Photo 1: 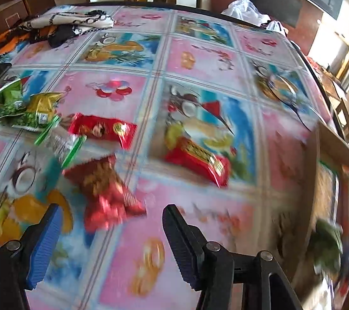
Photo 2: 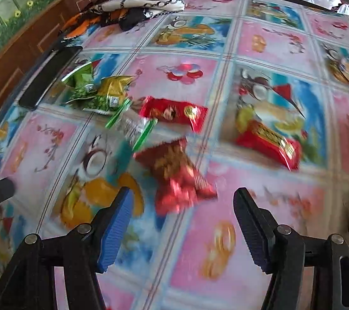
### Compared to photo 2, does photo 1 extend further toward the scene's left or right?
right

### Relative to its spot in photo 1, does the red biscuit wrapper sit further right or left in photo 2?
right

